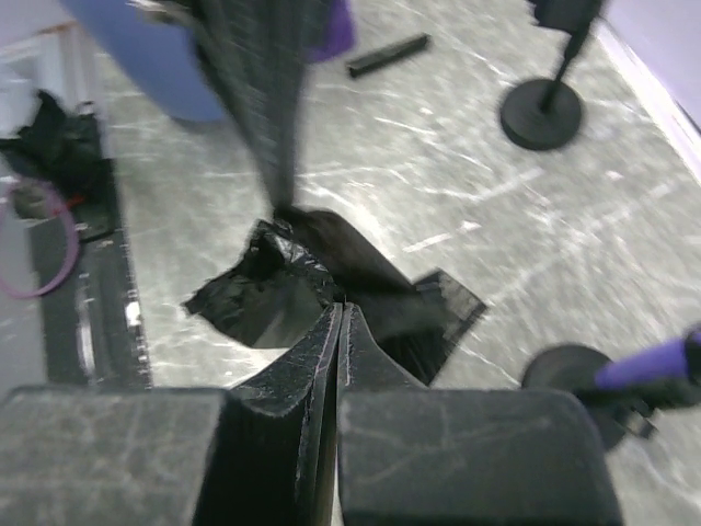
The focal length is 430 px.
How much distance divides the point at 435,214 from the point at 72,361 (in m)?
0.473

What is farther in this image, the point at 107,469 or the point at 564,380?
the point at 564,380

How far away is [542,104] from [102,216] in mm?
596

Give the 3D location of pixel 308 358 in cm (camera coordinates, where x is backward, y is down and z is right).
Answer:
(-9.5, 2.2, -1.1)

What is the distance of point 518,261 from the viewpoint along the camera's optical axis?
51.2 cm

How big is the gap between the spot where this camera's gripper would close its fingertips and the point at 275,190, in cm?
5.2

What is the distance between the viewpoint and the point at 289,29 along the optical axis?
13.9cm

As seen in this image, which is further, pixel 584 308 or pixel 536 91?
pixel 536 91

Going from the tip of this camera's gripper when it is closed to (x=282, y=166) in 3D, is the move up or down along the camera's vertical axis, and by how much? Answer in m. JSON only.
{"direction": "up", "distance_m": 0.053}

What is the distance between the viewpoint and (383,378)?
0.084 meters

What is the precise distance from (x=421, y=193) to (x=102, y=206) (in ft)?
1.394

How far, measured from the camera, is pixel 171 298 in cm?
52.9

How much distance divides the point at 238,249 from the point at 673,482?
1.761ft

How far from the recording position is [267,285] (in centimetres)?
17.7

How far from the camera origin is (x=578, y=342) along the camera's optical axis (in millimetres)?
477

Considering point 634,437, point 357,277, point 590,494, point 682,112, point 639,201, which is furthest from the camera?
point 682,112

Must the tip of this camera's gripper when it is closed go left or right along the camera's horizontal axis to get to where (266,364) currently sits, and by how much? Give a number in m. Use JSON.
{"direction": "left", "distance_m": 0.100}

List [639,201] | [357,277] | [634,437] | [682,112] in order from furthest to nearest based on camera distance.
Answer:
[682,112] → [639,201] → [634,437] → [357,277]

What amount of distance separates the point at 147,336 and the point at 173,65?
1.040 ft

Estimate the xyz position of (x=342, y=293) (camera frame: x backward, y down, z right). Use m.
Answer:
(-0.169, 0.013, -0.006)

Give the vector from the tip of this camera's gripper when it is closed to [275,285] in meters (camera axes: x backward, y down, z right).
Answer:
(-0.027, -0.008, -0.029)

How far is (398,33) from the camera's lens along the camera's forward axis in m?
0.638

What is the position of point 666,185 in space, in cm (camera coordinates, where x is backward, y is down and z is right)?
(-53.0, -9.3, 38.3)

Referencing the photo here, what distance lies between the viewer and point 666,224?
51.4 centimetres

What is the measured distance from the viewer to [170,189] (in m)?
0.581

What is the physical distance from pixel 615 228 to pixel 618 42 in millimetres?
293

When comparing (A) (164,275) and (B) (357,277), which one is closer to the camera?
(B) (357,277)
